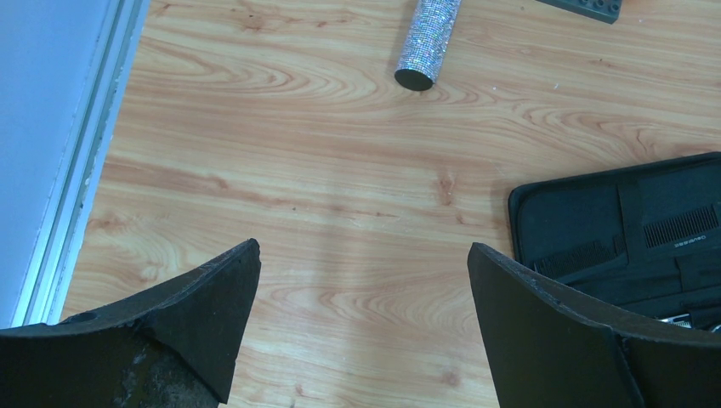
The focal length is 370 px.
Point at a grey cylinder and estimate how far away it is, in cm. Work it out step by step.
Position in the image: (424, 65)
Edge pixels: (407, 36), (446, 48)
Size in pixels = √((446 − 407)² + (48 − 36)²) = 41 px
Real size ≈ 3.8 cm
Distance = focal length × real size / size in pixels = 370 × 3.8 / 41 = 34.3 cm
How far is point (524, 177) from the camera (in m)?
0.353
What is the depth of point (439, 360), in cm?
32.1
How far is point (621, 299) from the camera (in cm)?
32.9
